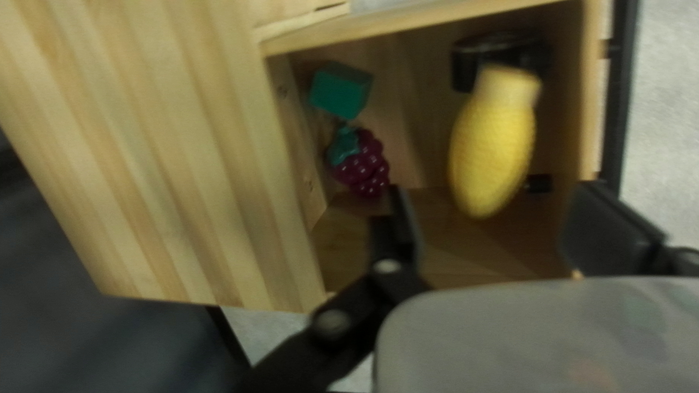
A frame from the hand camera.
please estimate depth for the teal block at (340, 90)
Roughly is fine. Roughly 11 inches from the viewpoint.
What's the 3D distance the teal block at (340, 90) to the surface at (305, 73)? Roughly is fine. It comes to 2 inches.
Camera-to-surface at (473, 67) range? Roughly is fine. It's about 10 inches away.
